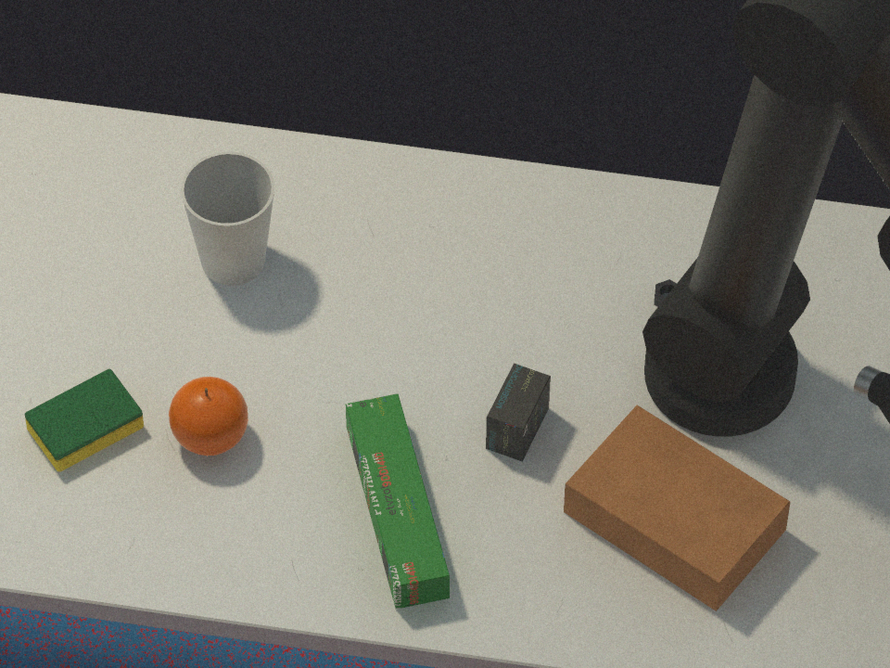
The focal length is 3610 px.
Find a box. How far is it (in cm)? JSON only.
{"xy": [517, 412], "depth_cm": 333.2}
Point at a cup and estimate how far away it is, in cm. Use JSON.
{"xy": [229, 214], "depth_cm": 349.3}
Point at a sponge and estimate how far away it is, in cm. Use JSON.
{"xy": [84, 419], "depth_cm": 335.9}
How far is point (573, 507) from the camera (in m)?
3.313
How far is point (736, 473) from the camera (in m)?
3.299
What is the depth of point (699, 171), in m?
3.912
